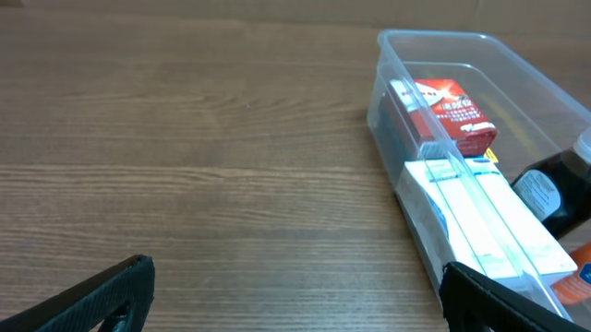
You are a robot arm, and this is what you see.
### fingertips to the bottles at pixel 554,195, forward component along the gripper's axis only? Use centimetres. Format: JSON
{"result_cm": 11.6}

### In this picture, the bottles at pixel 554,195 are left of the gripper or right? Format: JSON
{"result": "right"}

